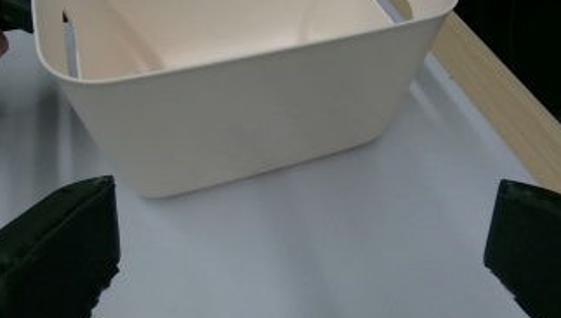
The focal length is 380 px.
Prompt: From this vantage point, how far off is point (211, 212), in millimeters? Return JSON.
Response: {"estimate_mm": 310}

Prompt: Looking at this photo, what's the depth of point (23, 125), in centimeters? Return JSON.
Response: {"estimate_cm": 34.5}

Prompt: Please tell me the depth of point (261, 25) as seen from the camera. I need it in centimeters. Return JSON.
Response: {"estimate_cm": 40.6}

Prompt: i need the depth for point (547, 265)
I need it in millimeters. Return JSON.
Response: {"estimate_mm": 74}

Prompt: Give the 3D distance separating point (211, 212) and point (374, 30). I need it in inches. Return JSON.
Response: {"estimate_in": 7.3}

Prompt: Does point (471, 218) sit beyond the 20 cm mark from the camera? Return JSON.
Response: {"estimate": true}

